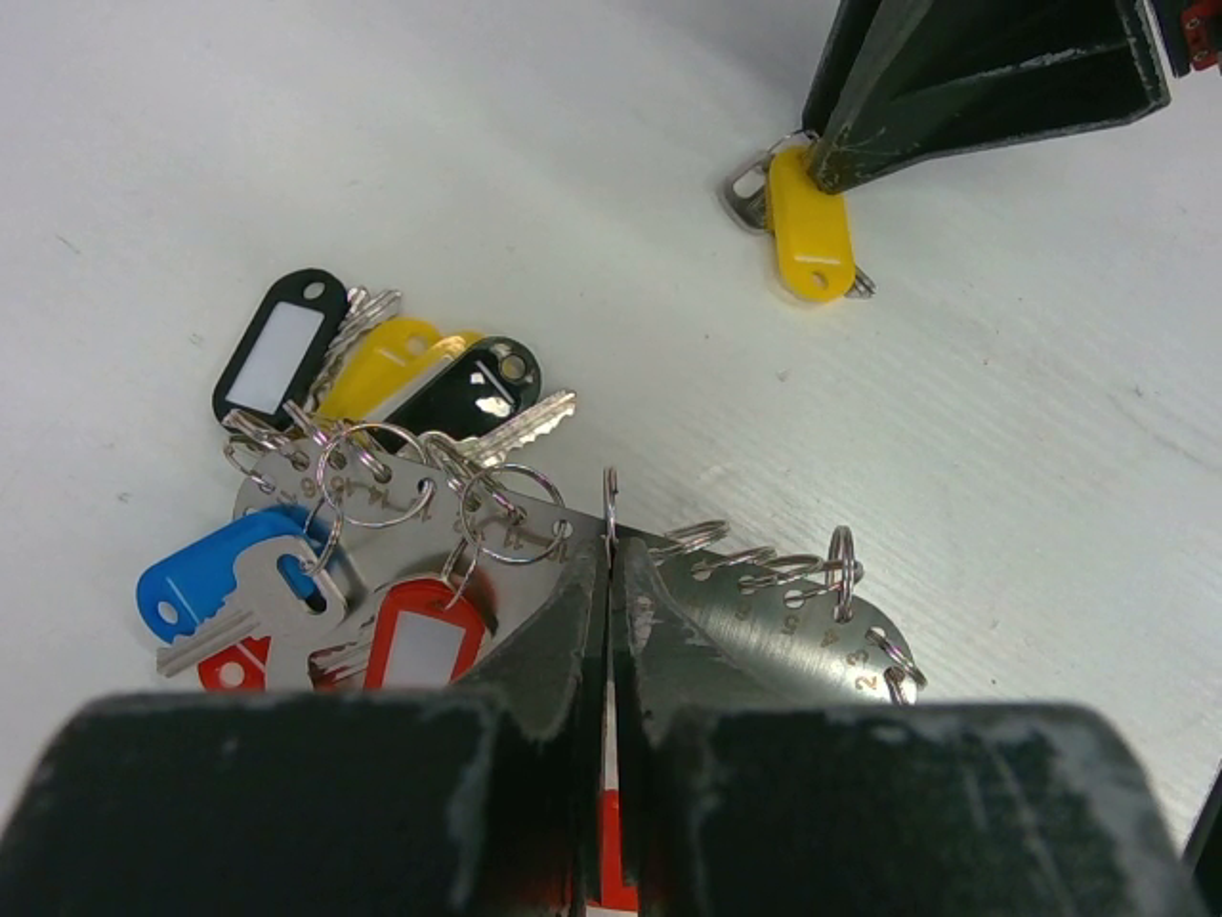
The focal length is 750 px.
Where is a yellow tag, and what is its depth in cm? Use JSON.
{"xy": [808, 220], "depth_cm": 20.2}
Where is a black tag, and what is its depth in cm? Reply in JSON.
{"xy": [273, 367], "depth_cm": 18.8}
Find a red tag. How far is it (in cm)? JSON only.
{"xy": [426, 640], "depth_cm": 16.0}
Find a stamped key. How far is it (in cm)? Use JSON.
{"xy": [264, 606], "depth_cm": 16.2}
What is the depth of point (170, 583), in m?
0.164
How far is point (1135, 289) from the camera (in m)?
0.215
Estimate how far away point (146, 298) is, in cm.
19.1
